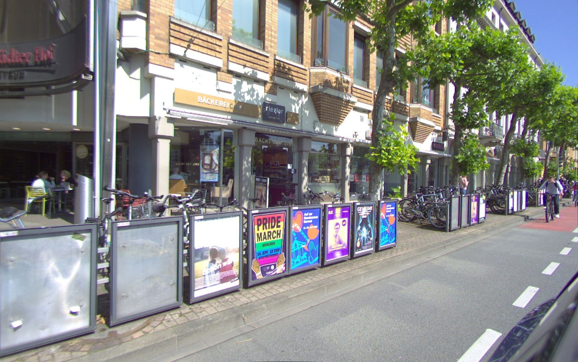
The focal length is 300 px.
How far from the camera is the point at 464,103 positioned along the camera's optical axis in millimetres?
11812

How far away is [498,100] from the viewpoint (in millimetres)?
14614

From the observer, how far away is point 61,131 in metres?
10.3

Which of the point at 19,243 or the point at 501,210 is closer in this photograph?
the point at 19,243

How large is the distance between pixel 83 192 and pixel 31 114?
13.0 ft

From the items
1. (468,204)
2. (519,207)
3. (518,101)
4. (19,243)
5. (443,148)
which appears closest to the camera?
(19,243)

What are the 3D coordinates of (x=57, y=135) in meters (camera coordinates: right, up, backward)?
(-8.01, 1.42, -10.53)

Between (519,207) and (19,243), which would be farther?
(519,207)

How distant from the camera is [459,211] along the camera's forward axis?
8.36m

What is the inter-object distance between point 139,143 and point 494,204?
1357 cm

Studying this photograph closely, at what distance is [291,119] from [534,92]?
12423 mm

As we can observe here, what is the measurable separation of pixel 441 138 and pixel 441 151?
0.73 m

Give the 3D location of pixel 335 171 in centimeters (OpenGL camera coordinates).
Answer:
(213, 25, -1262)

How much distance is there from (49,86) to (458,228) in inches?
460

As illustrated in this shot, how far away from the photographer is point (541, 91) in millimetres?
13506

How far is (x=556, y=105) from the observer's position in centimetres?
1435

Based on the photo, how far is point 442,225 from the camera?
8.71 metres

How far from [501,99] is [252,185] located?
13237 millimetres

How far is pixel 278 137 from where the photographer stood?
11.5 meters

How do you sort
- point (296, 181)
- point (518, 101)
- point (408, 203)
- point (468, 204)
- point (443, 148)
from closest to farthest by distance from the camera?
point (468, 204)
point (408, 203)
point (296, 181)
point (518, 101)
point (443, 148)

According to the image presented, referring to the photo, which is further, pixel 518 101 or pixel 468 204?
pixel 518 101

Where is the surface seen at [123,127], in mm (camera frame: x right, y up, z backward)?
(-5040, 1513, -9334)

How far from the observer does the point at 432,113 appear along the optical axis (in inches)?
646
